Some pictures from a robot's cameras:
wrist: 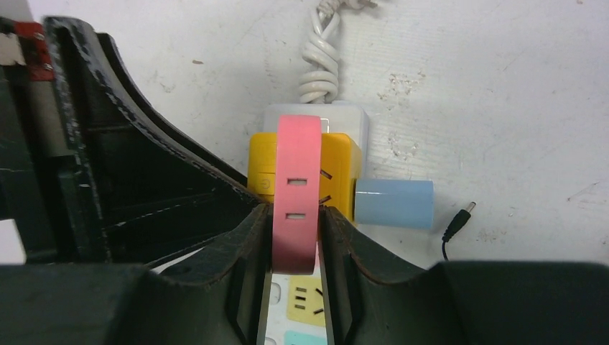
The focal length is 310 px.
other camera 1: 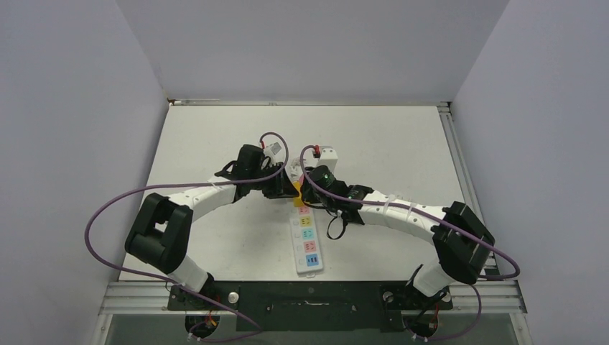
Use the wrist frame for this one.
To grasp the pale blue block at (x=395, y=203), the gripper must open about 1.0 inches.
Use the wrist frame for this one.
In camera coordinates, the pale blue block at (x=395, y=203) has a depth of 6.7 inches.
